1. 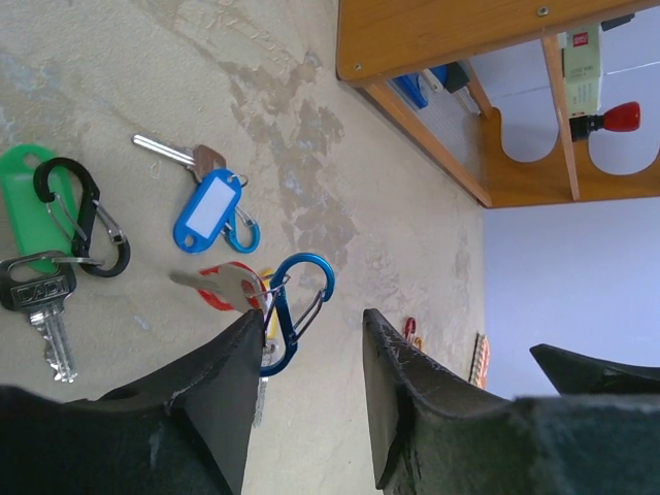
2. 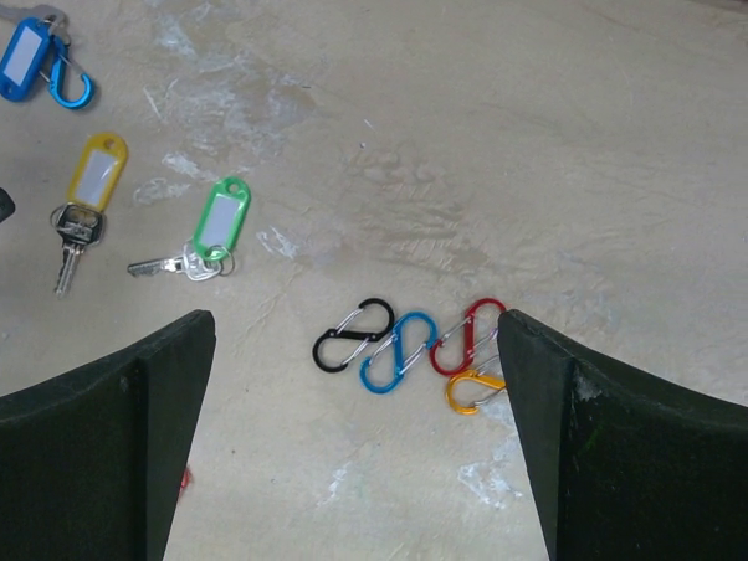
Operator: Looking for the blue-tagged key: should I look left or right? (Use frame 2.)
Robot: left
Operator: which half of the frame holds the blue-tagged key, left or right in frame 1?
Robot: left
